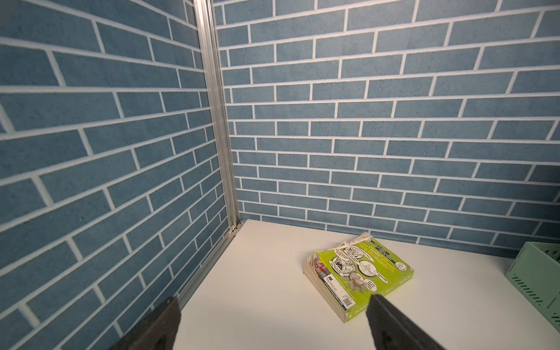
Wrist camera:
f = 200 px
the green-covered book at pixel x=360, y=277 side relative to gripper (left/right) = right
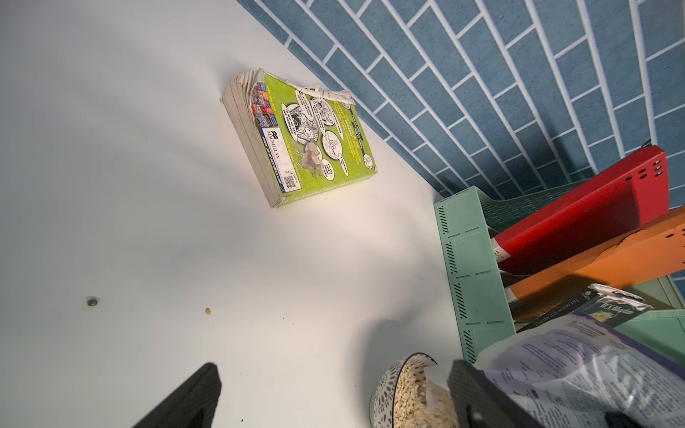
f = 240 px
the breakfast bowl at pixel x=382, y=393 side relative to gripper (left/right) = right
